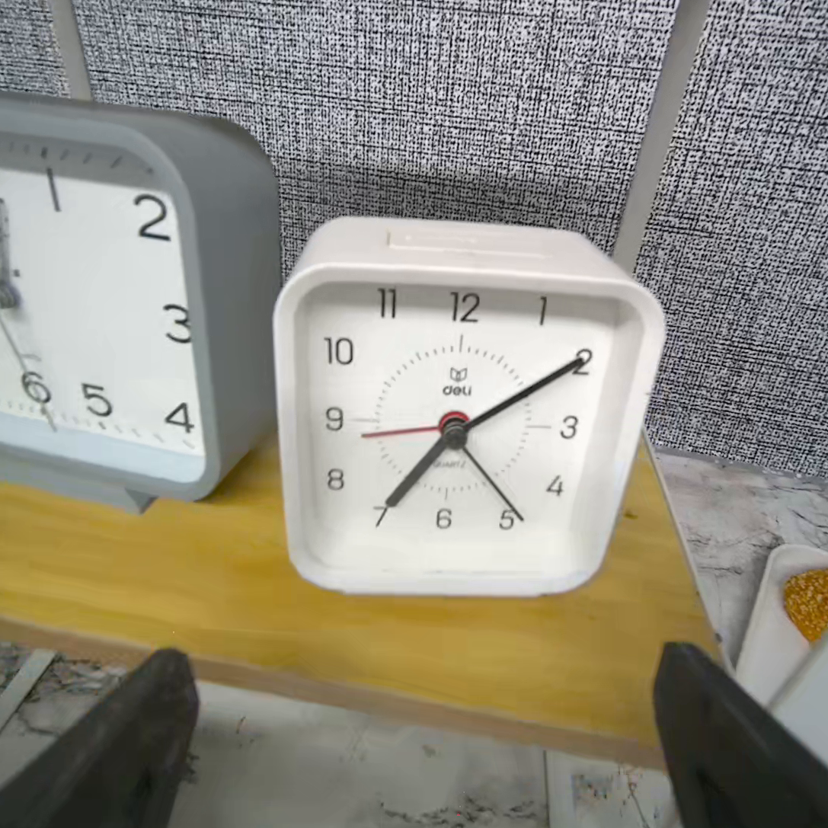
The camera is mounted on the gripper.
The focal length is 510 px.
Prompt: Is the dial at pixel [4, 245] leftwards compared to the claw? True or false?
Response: true

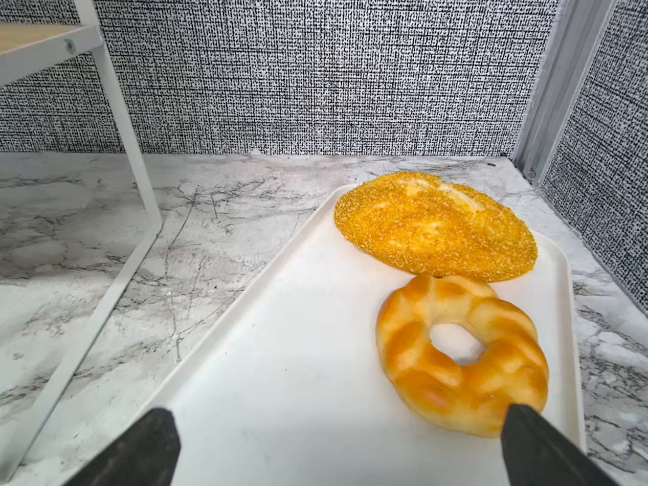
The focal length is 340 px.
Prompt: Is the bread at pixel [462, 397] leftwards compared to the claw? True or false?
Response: false

